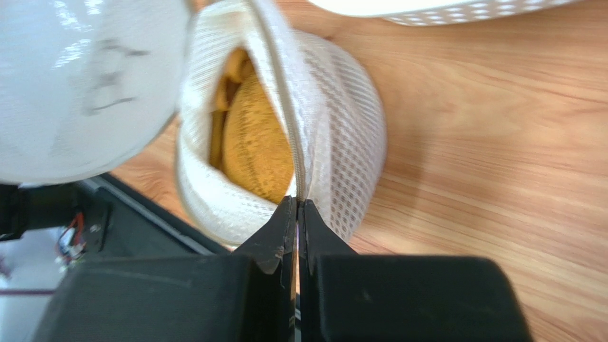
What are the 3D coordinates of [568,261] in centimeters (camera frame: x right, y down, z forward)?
(14.4, 4.9, 16.2)

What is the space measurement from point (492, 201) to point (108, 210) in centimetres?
44.8

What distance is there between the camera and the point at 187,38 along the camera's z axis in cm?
19.1

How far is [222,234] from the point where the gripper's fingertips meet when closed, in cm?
7.3

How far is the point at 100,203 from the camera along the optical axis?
0.42m

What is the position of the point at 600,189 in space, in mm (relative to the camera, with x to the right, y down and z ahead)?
(154, 10, 156)

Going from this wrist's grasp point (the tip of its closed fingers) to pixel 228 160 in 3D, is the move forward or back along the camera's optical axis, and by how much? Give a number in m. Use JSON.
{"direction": "forward", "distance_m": 0.057}

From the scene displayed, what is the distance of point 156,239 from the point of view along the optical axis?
36.5 cm

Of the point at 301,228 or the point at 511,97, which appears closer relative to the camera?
the point at 301,228

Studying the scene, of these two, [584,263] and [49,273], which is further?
[49,273]

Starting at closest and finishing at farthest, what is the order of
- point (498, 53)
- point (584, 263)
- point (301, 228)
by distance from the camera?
point (301, 228) → point (584, 263) → point (498, 53)

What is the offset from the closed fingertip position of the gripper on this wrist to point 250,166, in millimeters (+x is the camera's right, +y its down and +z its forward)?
(-31, -19, 46)

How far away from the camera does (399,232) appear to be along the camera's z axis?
0.21 m

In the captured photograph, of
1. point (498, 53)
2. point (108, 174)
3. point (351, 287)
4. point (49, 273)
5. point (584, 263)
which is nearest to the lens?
point (351, 287)

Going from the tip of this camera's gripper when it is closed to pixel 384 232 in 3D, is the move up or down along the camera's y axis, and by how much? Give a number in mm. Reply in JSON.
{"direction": "down", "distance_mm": 27}

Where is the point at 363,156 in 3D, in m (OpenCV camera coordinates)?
(0.035, -0.007, 0.168)

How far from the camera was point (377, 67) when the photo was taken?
221 mm

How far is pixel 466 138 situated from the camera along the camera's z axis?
0.19m

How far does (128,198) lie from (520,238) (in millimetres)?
421

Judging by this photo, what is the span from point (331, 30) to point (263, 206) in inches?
5.96

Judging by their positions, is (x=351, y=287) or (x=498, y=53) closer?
(x=351, y=287)

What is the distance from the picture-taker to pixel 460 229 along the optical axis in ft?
0.62

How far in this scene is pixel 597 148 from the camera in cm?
15.7

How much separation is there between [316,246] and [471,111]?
0.506 ft

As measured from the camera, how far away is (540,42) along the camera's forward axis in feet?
0.56

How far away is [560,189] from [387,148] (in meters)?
0.10

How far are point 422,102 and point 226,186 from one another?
0.461 feet
